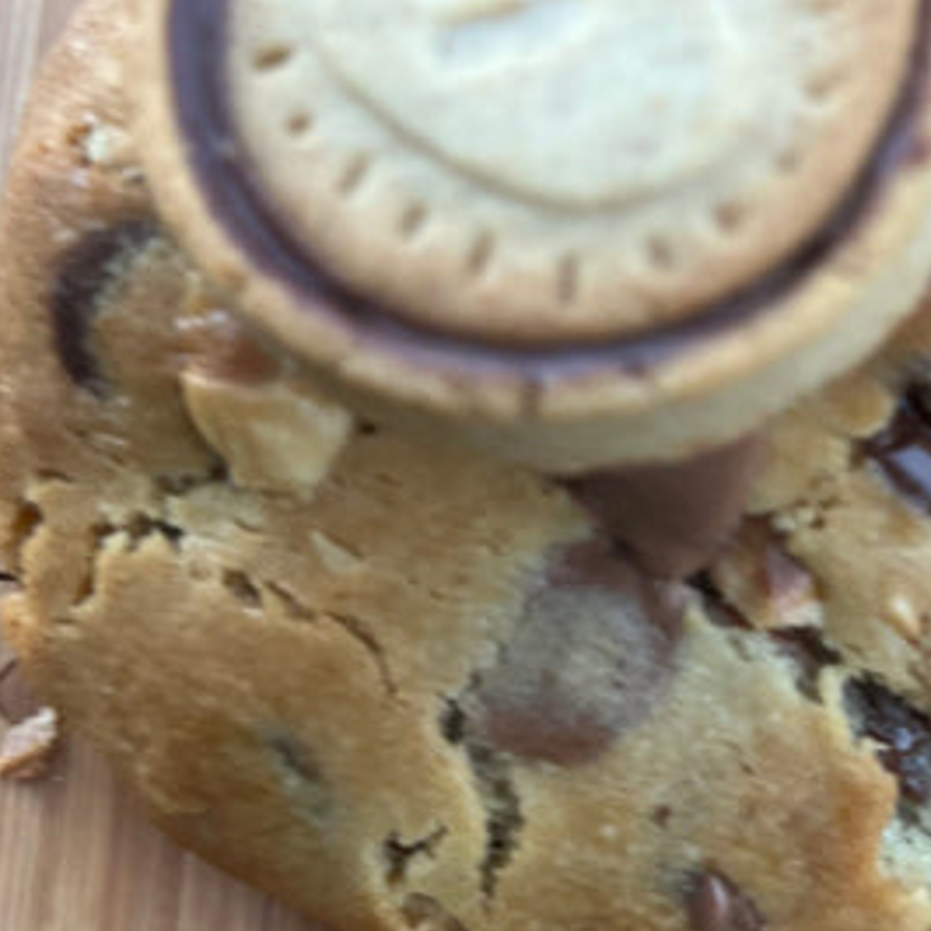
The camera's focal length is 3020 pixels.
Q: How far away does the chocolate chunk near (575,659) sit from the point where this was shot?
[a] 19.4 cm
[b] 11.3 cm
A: a
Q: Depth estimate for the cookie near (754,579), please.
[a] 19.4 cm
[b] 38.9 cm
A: a
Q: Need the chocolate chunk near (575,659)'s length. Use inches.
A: 0.6 in
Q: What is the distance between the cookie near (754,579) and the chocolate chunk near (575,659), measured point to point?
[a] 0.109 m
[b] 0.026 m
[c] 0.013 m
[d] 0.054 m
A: c
